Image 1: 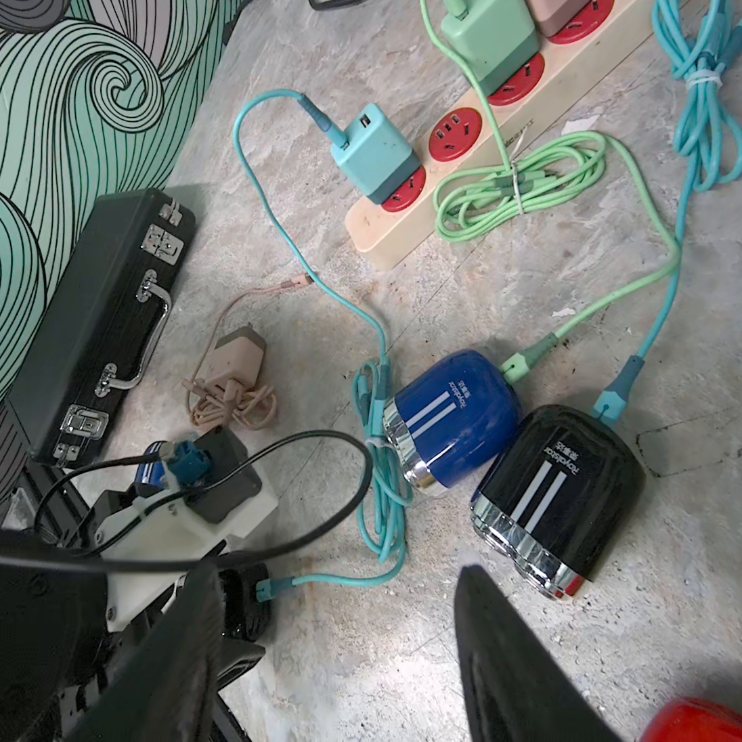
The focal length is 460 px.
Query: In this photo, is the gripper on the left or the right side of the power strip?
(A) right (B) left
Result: B
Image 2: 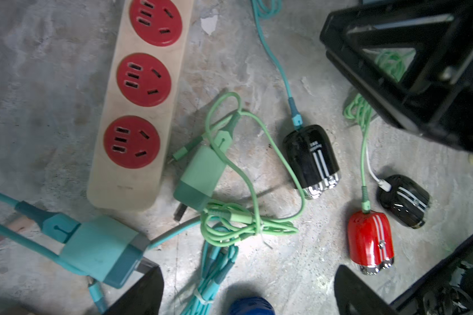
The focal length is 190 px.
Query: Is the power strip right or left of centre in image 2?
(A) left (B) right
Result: A
